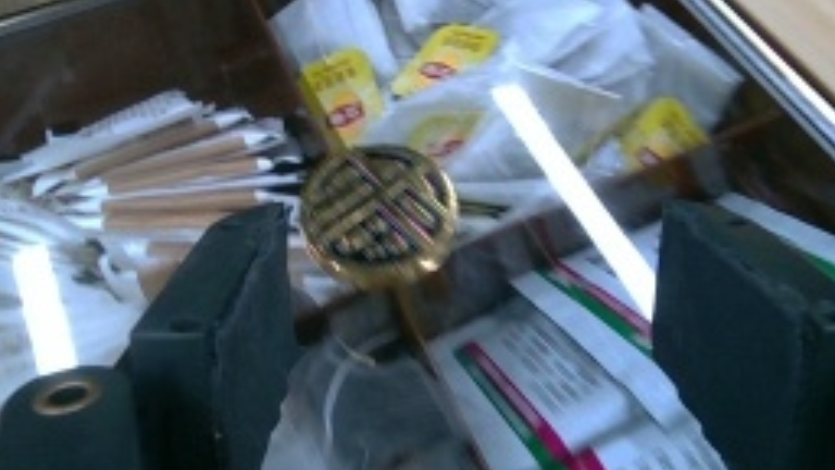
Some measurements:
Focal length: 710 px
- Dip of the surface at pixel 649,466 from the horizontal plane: 11°
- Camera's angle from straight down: 30°
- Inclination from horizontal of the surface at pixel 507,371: 48°
